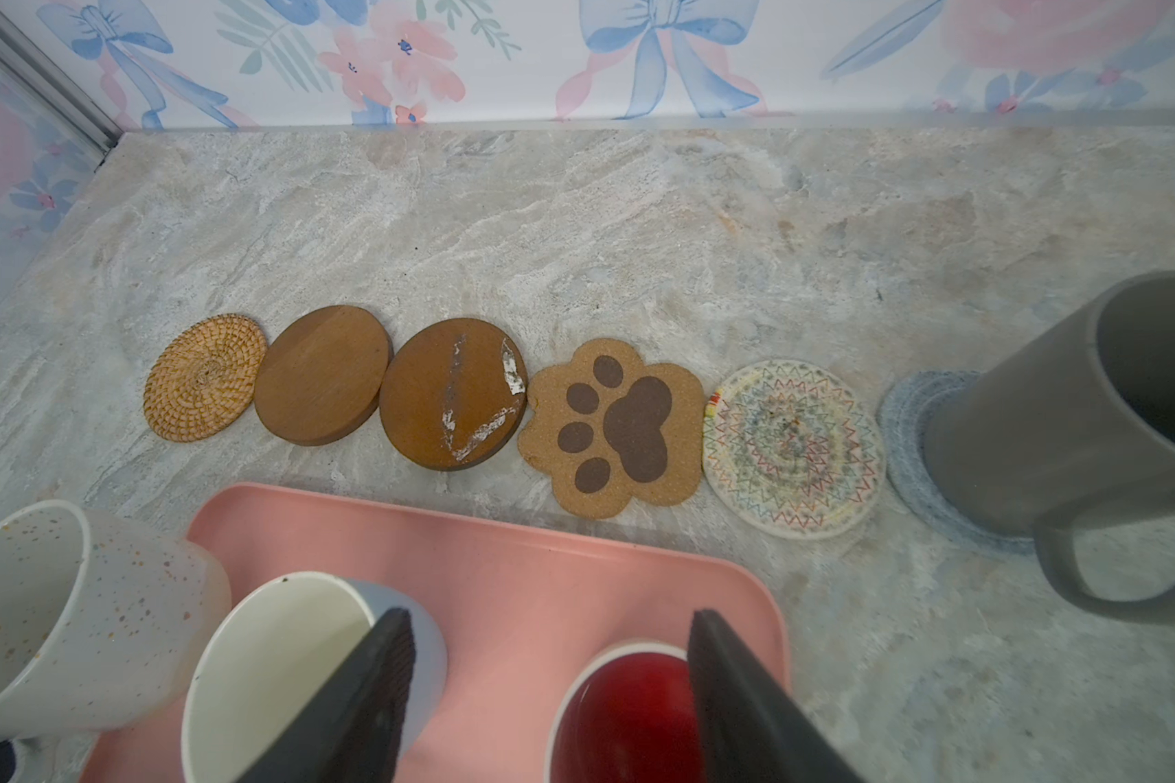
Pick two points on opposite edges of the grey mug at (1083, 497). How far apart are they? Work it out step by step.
Physical span ≈ 12.1 cm
Opposite edges: (1083, 307), (1083, 608)
Apparent span = 608 − 307 = 301 px
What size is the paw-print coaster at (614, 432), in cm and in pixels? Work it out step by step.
Physical span ≈ 11.9 cm
Opposite edges: (606, 517), (614, 340)
Apparent span = √((614 − 606)² + (517 − 340)²) = 177 px
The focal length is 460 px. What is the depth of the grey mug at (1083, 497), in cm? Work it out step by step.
Distance from the camera = focal length × physical span / apparent span = 460 × 12.1 / 301 = 18.5 cm
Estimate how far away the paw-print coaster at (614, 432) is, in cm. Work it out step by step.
Distance from the camera = focal length × physical span / apparent span = 460 × 11.9 / 177 = 30.9 cm
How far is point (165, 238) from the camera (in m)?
0.471
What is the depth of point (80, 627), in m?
0.198
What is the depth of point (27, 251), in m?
0.540
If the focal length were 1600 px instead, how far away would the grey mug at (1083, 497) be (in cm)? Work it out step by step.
Distance from the camera = focal length × physical span / apparent span = 1600 × 12.1 / 301 = 64.3 cm
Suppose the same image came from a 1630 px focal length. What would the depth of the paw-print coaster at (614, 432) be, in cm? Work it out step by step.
Distance from the camera = focal length × physical span / apparent span = 1630 × 11.9 / 177 = 109.6 cm
